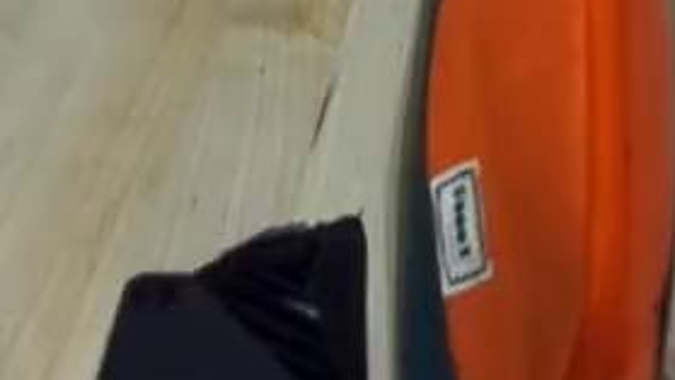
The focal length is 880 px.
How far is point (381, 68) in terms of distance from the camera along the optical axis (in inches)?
13.21

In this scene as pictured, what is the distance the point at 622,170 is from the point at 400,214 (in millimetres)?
107

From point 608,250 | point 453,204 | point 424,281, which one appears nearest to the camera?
point 608,250

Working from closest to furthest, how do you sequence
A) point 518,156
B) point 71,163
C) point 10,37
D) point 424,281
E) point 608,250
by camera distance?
1. point 608,250
2. point 518,156
3. point 424,281
4. point 71,163
5. point 10,37

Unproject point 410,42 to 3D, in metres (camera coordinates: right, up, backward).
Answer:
(0.029, 0.058, -0.343)

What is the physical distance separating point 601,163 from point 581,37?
3.5 centimetres

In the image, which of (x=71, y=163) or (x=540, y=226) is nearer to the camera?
(x=540, y=226)

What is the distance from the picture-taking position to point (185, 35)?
336 mm

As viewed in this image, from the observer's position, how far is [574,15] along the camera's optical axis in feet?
0.736

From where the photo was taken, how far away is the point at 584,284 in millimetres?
206

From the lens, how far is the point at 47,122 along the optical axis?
31.2 cm

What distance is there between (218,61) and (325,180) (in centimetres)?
6.4

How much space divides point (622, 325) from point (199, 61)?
0.615ft

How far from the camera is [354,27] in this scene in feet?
1.131

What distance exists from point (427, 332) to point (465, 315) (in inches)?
1.24

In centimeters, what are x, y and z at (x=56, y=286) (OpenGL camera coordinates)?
(-8.8, -3.0, -28.2)

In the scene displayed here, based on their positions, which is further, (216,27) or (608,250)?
(216,27)

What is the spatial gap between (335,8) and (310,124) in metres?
0.057

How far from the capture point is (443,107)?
263mm

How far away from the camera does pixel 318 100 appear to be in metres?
0.326

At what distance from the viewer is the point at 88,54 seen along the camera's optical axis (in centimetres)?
32.8

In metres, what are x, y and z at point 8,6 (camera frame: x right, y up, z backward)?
(-0.124, 0.070, -0.336)

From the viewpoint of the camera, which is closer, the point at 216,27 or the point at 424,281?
the point at 424,281
